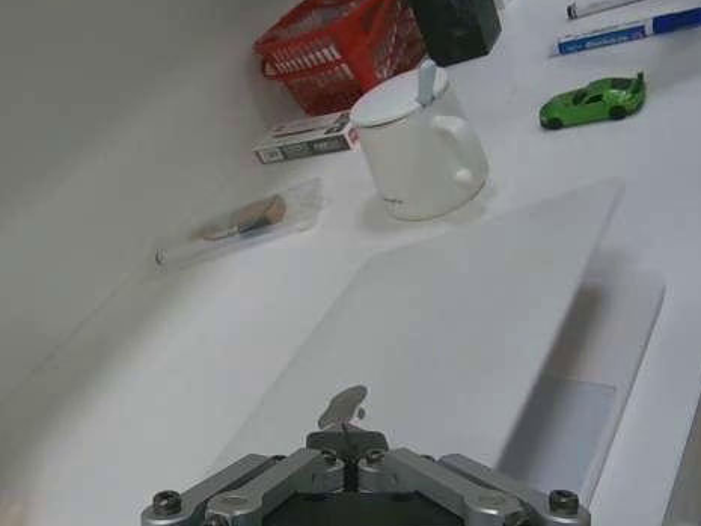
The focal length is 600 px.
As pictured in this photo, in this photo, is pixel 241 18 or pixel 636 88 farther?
pixel 241 18

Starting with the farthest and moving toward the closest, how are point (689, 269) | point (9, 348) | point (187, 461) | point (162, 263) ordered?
point (162, 263)
point (9, 348)
point (187, 461)
point (689, 269)

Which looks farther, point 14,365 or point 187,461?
point 14,365

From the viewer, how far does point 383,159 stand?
19.61 inches

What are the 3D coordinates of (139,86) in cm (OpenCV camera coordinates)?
(-25.6, -21.3, 71.8)

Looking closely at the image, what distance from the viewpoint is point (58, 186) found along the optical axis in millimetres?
641

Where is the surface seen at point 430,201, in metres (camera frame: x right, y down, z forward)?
(0.066, -0.051, 0.505)

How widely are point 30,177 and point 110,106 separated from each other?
0.129m

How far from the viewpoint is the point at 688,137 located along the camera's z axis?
1.484 ft

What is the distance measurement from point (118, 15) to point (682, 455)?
2.335 feet

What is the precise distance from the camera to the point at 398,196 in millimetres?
513

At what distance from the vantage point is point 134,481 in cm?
40.5

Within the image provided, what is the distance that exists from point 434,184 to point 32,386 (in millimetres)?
454

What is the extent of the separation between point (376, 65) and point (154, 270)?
14.91 inches

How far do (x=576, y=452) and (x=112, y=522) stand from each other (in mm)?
298

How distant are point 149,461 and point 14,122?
1.323 ft

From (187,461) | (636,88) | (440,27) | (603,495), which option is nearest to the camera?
(603,495)

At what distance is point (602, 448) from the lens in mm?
274

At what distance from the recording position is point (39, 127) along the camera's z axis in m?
0.625

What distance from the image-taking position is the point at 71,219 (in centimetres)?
65.2

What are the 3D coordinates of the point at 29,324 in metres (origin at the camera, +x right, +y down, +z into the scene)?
(-0.344, 0.066, 0.610)

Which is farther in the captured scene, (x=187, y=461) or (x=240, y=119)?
(x=240, y=119)

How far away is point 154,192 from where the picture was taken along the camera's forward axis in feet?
2.415
